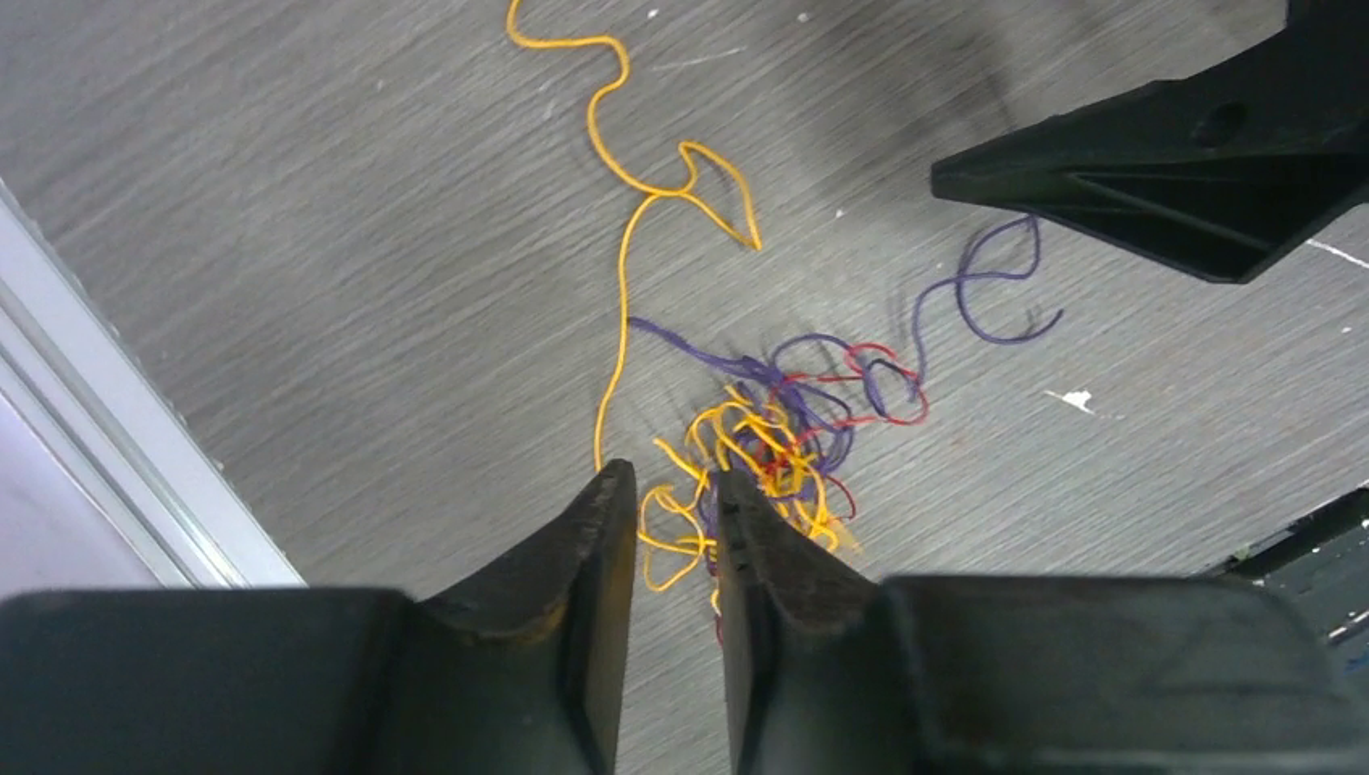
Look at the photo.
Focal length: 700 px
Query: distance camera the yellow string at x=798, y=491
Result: 29.2 cm
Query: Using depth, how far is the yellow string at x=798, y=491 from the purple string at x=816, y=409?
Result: 3.5 cm
